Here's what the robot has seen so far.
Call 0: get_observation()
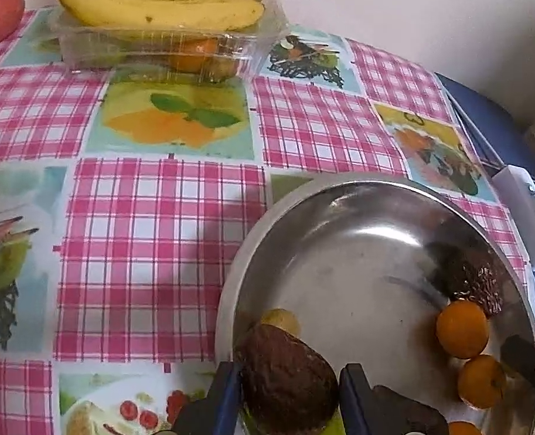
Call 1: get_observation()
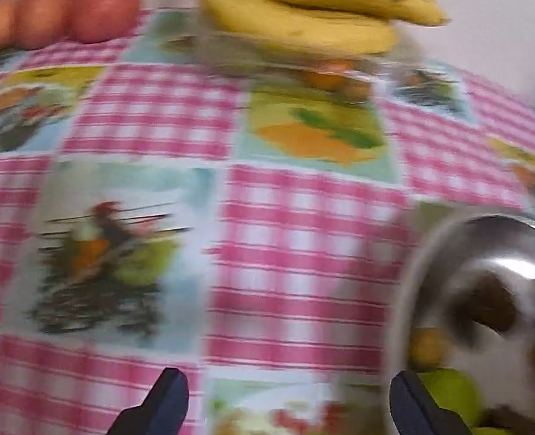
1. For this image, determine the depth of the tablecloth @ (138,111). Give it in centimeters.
25.3cm
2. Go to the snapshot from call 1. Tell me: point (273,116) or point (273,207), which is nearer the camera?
point (273,207)
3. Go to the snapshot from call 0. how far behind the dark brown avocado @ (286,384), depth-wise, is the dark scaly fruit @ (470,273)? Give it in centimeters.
11.5cm
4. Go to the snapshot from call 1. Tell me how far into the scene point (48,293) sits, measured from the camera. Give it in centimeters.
17.4cm
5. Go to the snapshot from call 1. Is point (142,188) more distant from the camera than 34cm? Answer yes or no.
no
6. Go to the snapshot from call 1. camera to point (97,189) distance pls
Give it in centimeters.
21.3cm
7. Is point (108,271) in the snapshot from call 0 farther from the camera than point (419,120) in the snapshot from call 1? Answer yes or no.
no
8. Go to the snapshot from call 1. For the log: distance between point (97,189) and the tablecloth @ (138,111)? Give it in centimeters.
7.4cm
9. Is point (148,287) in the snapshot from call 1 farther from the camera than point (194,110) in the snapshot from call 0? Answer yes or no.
no
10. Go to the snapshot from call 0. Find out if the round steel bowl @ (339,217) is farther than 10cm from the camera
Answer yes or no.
yes
